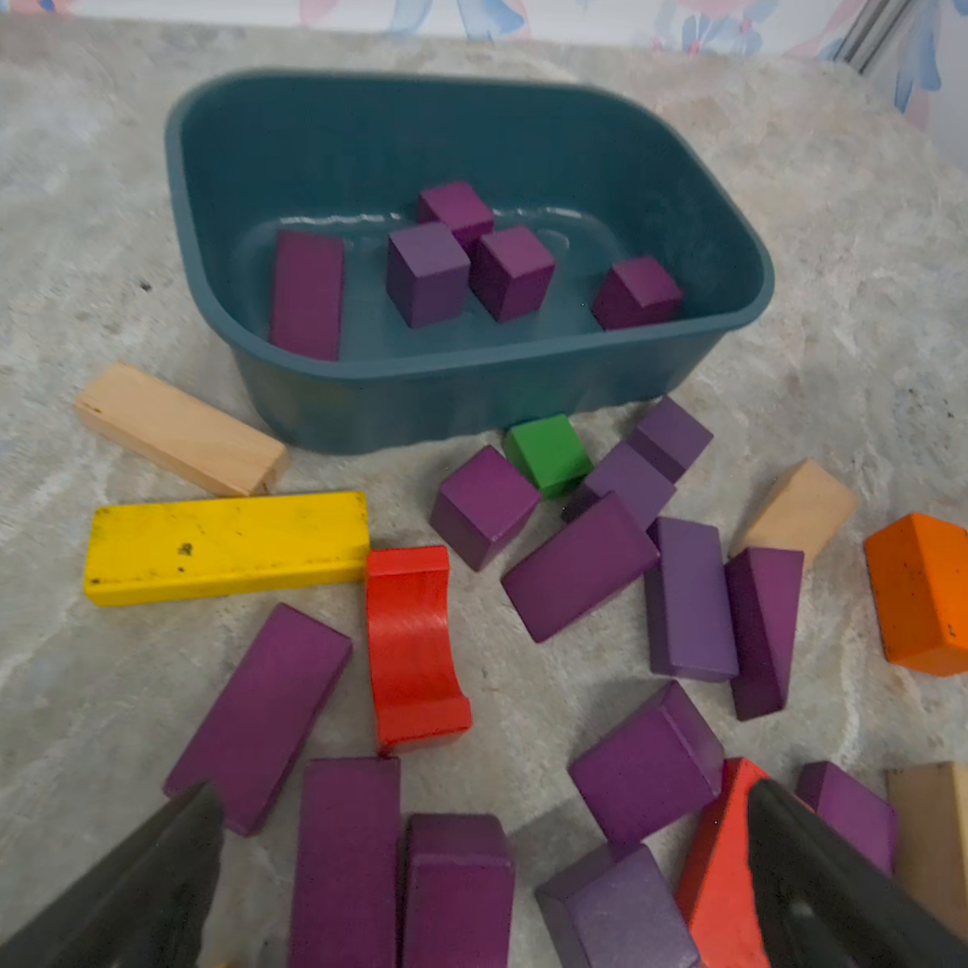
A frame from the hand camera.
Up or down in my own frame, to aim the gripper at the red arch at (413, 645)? down
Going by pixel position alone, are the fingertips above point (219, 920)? yes
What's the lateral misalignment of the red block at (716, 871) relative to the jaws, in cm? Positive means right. 7.2
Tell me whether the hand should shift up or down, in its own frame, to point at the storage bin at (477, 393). up
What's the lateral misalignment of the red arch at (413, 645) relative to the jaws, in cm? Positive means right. -2.5
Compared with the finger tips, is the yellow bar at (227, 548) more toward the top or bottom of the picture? top
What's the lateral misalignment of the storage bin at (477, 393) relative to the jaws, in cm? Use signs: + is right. -0.4
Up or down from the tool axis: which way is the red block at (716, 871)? down
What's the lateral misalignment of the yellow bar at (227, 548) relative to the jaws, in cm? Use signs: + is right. -8.8
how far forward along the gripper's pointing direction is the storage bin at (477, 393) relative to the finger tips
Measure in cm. 13.5
